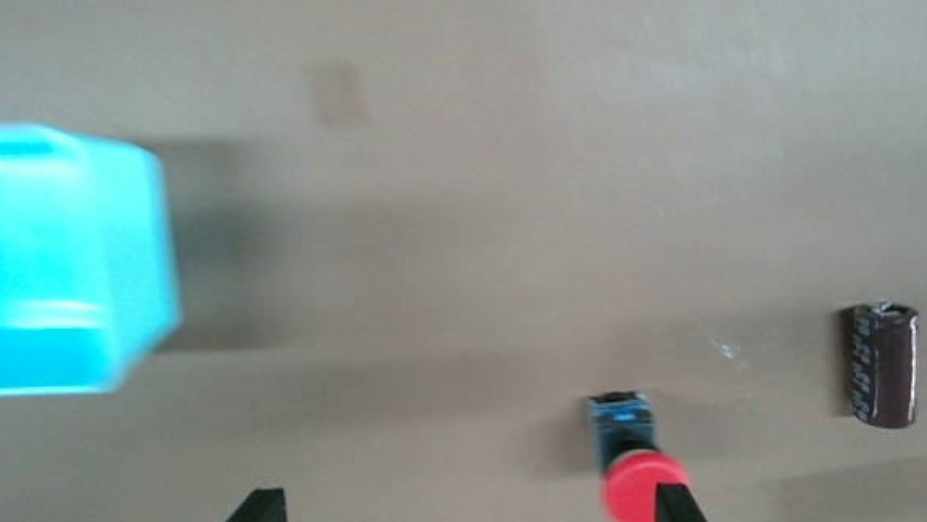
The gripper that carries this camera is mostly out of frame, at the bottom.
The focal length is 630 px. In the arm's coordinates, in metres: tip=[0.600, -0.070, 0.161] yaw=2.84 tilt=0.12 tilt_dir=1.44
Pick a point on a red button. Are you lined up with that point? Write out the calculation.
Red button: at (631, 479)
Spot straight below the gripper: (487, 315)
Gap right in the image ≈ 0.064 m
Gap up in the image ≈ -0.055 m
Image right, in the arm's axes = (cos(yaw), sin(yaw)) = (cos(2.84), sin(2.84)) = (-0.955, 0.297)
Image up, in the arm's axes = (-sin(yaw), cos(yaw)) = (-0.297, -0.955)
Move = gap right × image right + gap up × image up = 0.064 × (-0.955, 0.297) + (-0.055) × (-0.297, -0.955) = (-0.045, 0.072) m
New position = tip + move = (0.600, -0.070) + (-0.045, 0.072) = (0.555, 0.002) m
Distance to move = √((-0.045)² + 0.072²) = 0.085 m
Lined up (within 0.02 m)? 0.085 ≥ 0.02, so no
